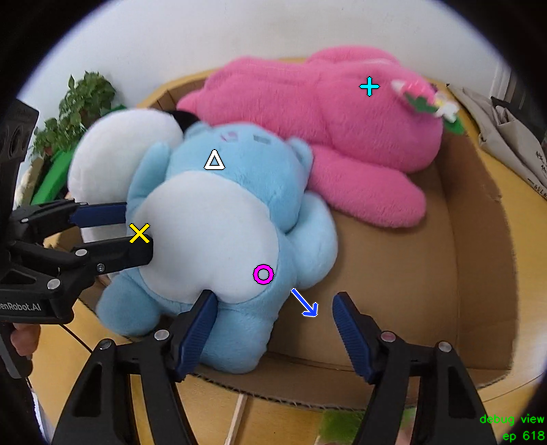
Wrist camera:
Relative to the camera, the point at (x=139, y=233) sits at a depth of 4.7 in.
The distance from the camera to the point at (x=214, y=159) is 4.8 in.
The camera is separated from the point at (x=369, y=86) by 5.0 in.
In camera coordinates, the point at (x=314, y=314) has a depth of 6.3 in.
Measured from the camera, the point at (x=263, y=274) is 4.4 in away.
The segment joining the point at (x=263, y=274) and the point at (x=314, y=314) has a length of 2.9 in.
